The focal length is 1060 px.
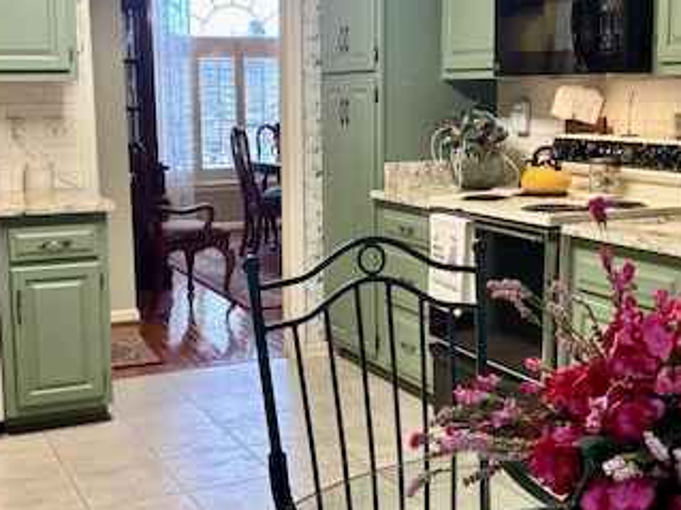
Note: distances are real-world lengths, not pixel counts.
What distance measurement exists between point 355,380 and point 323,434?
2.41ft

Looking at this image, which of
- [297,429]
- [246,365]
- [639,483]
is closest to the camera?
[639,483]

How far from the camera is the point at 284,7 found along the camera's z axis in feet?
17.3

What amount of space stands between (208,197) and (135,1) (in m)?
2.09

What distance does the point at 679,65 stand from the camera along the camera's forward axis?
3.48 m

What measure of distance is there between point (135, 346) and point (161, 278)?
3.27 ft

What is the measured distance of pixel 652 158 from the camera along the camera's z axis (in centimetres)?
397

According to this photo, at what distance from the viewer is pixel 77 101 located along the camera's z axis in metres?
4.82

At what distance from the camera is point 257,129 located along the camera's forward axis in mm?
9219

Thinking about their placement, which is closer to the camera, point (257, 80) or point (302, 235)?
point (302, 235)

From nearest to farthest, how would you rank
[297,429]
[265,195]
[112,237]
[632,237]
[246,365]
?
1. [632,237]
2. [297,429]
3. [246,365]
4. [112,237]
5. [265,195]

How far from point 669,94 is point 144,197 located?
3754 mm

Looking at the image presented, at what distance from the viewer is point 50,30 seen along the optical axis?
4336 mm

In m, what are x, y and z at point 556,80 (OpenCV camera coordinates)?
(0.93, -0.75, 4.55)

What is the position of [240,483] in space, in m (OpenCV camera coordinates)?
(-0.35, 0.79, 3.66)

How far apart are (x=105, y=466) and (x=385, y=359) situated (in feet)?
5.05

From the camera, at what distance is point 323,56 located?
5.26m

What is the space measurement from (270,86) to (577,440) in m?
8.23

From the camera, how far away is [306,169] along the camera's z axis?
5.39 m

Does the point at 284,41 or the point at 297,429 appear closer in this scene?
the point at 297,429

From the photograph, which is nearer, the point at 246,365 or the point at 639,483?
the point at 639,483

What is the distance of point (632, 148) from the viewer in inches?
160

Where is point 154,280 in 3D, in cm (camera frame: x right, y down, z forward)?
(-113, 16, 648)
